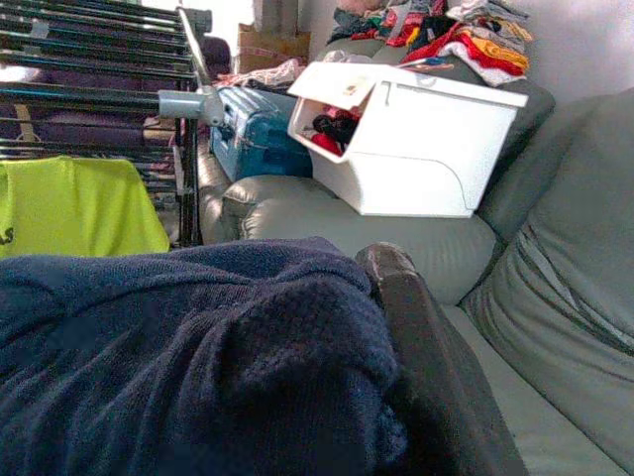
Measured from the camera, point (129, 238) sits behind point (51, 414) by 482 mm.
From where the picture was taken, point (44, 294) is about 90 mm away.
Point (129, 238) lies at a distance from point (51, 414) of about 528 mm.
